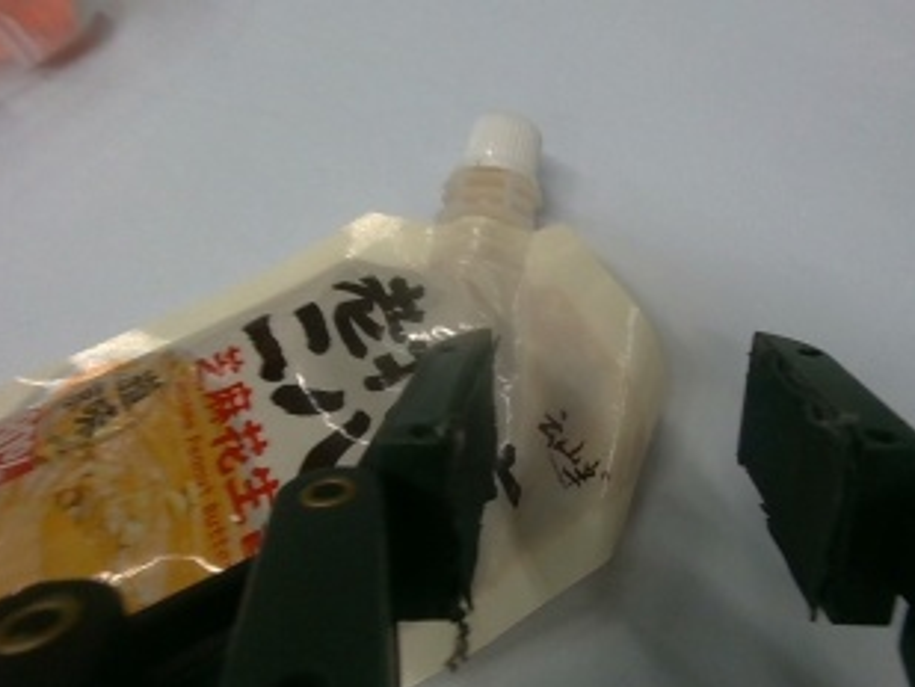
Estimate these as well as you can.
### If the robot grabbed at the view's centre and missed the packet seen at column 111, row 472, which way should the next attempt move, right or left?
left

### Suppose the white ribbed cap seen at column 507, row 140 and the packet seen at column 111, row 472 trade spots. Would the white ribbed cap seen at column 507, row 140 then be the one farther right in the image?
no

